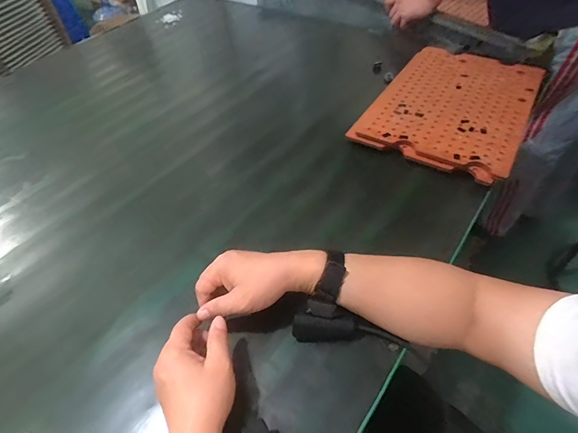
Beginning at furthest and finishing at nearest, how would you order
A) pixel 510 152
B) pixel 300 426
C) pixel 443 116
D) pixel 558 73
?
pixel 558 73 > pixel 443 116 > pixel 510 152 > pixel 300 426

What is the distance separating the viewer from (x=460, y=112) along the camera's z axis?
0.611 m

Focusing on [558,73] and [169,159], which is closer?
[558,73]

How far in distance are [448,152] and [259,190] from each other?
0.309m

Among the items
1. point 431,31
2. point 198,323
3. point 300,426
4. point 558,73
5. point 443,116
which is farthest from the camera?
point 431,31

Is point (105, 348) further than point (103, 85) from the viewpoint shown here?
No

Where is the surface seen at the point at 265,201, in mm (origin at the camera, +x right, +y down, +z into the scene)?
(-38, -24, 568)

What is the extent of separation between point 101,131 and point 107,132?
0.63 inches

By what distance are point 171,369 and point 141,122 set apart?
96.2 centimetres

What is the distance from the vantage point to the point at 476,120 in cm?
59.1

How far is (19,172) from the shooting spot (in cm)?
63.5

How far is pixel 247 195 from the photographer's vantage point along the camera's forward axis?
56.6 cm

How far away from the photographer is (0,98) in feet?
2.711

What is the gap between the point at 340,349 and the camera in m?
0.395

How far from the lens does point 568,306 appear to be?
29.0cm

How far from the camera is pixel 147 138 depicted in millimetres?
1126

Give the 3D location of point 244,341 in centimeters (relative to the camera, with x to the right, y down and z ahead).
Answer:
(-5.2, 14.8, 41.4)

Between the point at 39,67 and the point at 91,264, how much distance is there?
813mm

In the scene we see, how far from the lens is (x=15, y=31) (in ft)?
5.794

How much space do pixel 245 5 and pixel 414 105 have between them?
1.295 m

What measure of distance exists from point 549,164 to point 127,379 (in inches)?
42.84

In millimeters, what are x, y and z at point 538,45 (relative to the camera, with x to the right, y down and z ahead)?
(489, -336, 689)

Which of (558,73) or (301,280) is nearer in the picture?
(301,280)
